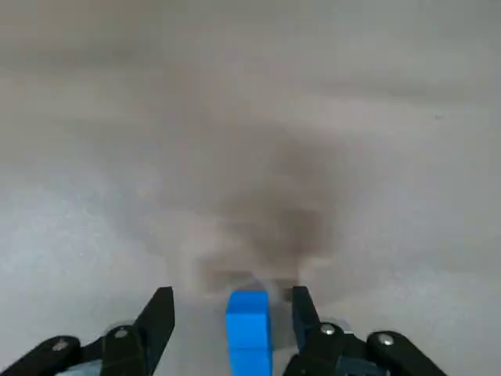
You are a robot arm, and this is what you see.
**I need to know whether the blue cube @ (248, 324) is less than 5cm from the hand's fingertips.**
Yes.

